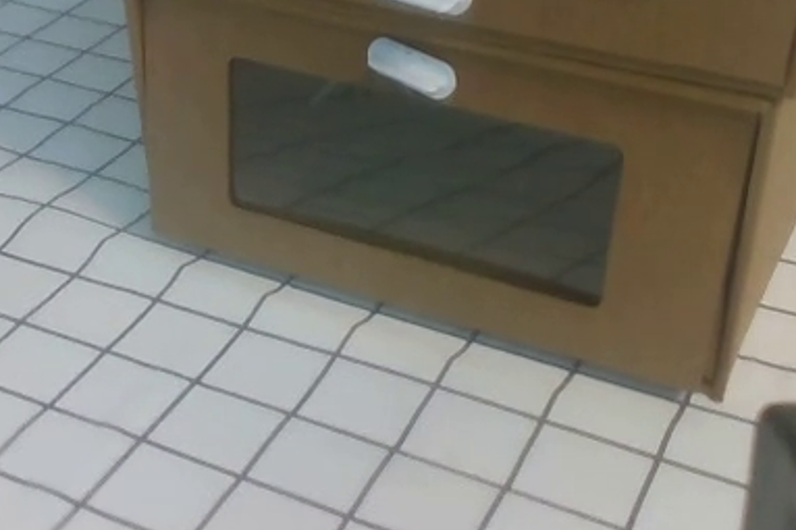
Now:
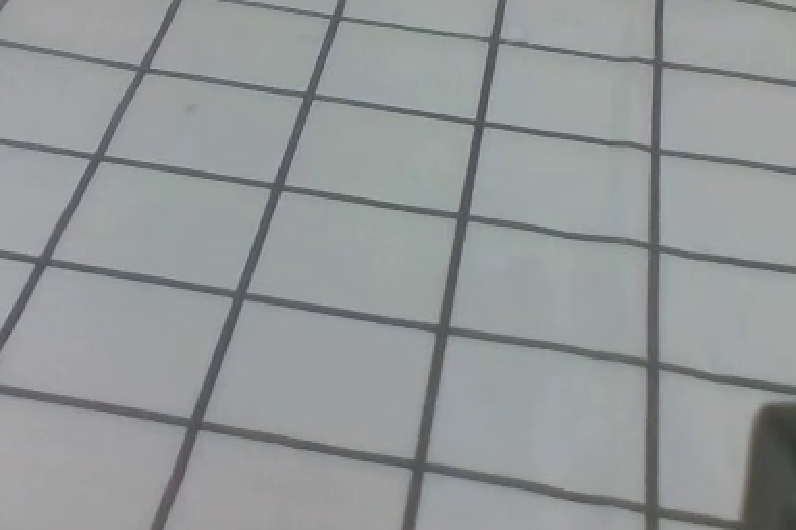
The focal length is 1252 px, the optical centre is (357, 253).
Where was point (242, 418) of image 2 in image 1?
out of view
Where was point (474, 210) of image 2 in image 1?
out of view
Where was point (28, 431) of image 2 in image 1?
out of view
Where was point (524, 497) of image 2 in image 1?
out of view
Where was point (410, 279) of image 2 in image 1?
out of view
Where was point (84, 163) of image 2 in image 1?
out of view
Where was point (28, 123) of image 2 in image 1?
out of view
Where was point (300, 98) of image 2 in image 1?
out of view
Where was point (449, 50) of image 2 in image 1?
out of view
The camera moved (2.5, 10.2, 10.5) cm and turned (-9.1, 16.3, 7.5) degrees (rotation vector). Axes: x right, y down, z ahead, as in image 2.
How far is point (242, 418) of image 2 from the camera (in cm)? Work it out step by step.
Same point in image 1: out of view, so can't triangulate
Estimated depth ≈ 27.0 cm
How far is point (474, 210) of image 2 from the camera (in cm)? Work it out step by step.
Same point in image 1: out of view, so can't triangulate
Estimated depth ≈ 32.1 cm
